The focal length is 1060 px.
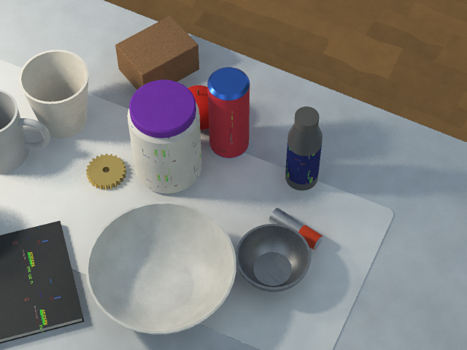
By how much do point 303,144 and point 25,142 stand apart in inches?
14.70

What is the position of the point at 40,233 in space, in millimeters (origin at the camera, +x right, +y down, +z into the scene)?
(-245, 74, 1349)

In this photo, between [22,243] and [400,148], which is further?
[400,148]

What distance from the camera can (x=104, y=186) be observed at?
1.392 m

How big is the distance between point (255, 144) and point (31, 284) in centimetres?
35.5

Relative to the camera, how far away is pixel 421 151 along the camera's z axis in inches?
56.46

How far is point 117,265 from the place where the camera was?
1.318 m

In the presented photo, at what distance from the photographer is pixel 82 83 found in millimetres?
1430

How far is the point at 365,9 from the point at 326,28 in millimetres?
124

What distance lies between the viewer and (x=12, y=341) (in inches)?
50.38

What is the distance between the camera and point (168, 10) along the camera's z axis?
2.808 meters

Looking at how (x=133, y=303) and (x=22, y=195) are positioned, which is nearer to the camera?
(x=133, y=303)

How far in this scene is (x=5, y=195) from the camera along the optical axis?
1395mm

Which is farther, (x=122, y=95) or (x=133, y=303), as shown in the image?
(x=122, y=95)

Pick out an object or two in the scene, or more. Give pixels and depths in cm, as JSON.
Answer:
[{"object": "jar", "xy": [165, 136], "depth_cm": 129.1}, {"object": "gear", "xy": [103, 165], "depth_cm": 141.0}]

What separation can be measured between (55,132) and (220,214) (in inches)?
9.97

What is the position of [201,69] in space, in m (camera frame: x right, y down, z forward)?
(-0.045, -0.150, 1.515)

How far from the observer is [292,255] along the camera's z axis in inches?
52.47
